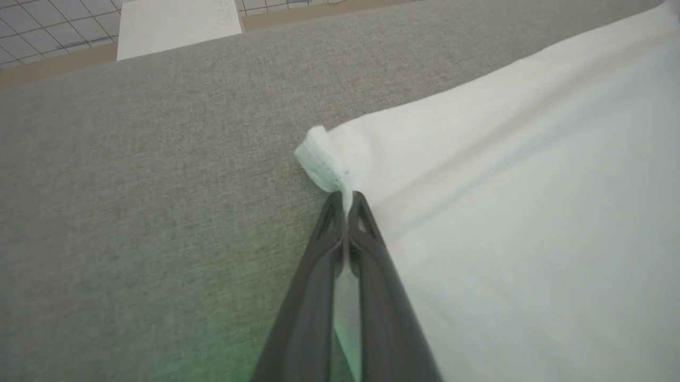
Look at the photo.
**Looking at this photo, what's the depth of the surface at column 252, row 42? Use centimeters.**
The depth is 13.7 centimeters.

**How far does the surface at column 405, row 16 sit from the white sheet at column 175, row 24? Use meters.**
They're about 0.495 meters apart.

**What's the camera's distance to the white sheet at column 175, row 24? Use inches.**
Its depth is about 18.1 inches.

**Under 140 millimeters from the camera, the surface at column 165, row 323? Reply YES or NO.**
YES

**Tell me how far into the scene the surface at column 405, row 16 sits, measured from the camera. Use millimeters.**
It's 153 millimeters away.

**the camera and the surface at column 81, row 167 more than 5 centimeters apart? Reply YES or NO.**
YES

